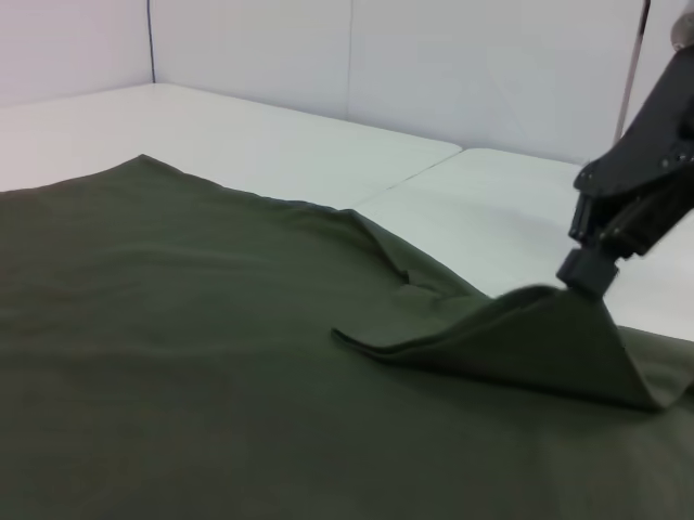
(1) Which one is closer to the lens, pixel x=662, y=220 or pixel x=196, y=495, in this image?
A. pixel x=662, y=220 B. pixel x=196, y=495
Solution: B
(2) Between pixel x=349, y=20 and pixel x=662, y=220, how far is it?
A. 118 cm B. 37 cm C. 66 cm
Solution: C
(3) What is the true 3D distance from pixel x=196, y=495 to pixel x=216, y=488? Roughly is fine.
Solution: 1 cm.
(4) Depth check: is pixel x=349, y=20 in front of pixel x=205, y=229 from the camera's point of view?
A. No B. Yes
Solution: A
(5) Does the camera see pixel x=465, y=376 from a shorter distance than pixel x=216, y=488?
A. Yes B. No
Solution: B
